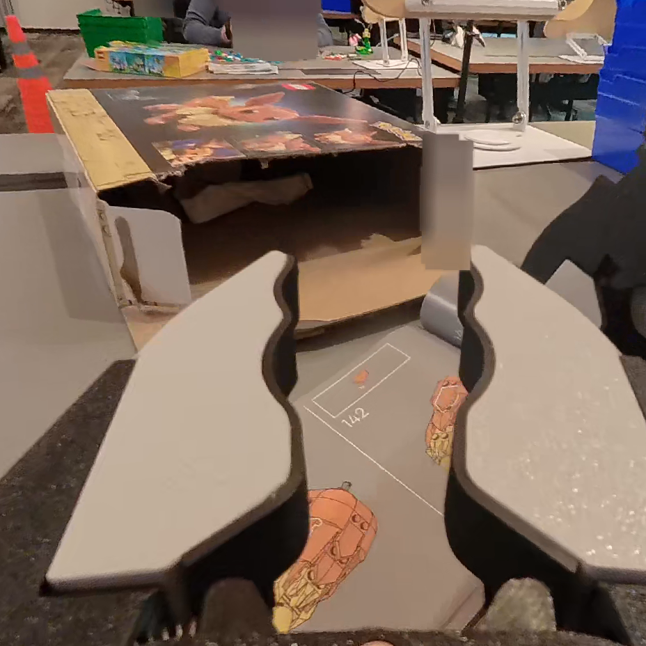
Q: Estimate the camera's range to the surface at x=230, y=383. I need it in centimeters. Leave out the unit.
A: 9.0
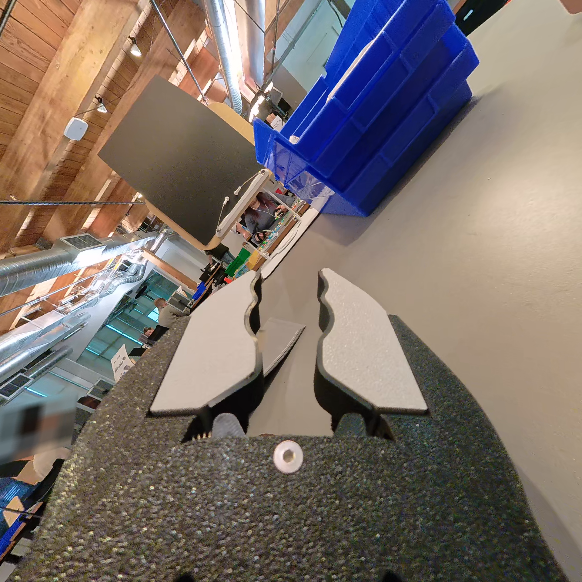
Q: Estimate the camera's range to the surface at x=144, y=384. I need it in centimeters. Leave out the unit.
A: 6.8
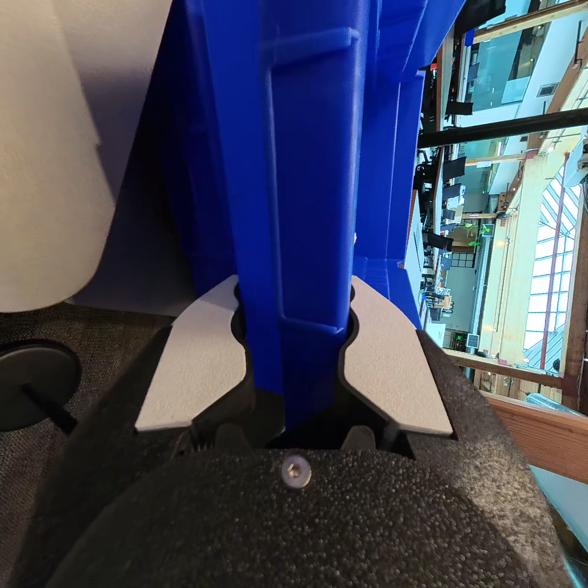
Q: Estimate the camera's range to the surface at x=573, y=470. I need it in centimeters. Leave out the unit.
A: 79.0
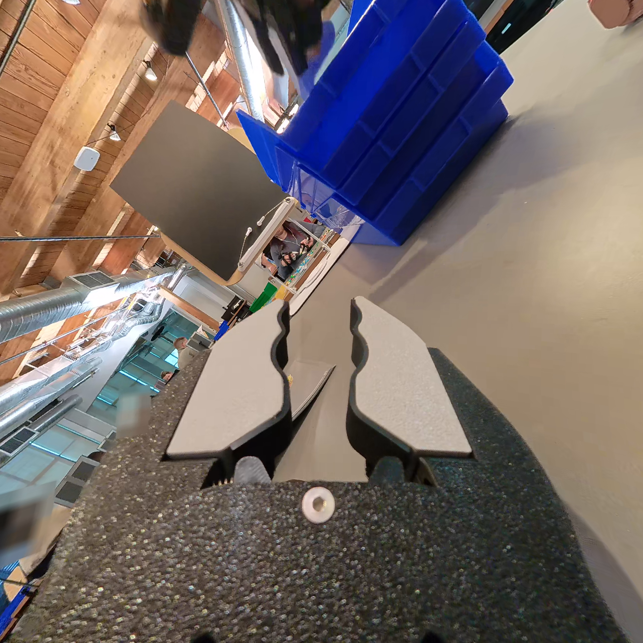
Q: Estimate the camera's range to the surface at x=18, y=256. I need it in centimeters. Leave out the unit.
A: 302.3
